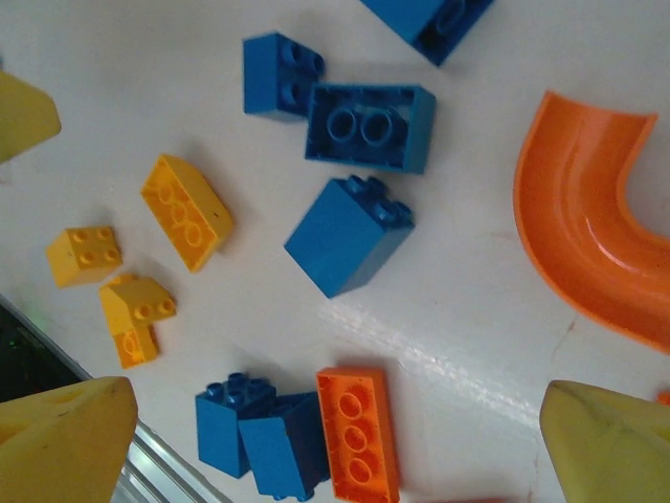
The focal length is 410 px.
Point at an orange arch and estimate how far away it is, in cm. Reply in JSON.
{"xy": [586, 210], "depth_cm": 13.2}
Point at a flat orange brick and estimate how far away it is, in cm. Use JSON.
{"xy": [359, 435], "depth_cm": 19.5}
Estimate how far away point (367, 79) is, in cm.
18.3
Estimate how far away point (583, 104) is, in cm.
14.0
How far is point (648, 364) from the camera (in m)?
0.139
